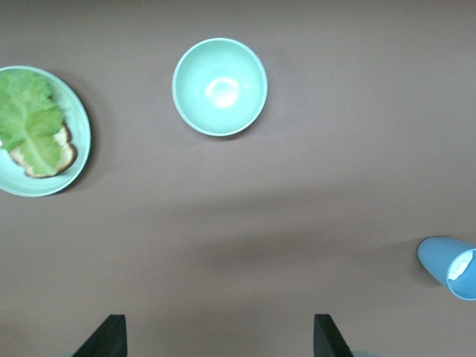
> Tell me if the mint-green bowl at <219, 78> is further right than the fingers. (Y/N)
N
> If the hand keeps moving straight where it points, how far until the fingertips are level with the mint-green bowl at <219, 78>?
13.6 in
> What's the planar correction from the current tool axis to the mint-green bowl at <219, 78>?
0.9 in left, then 8.7 in up
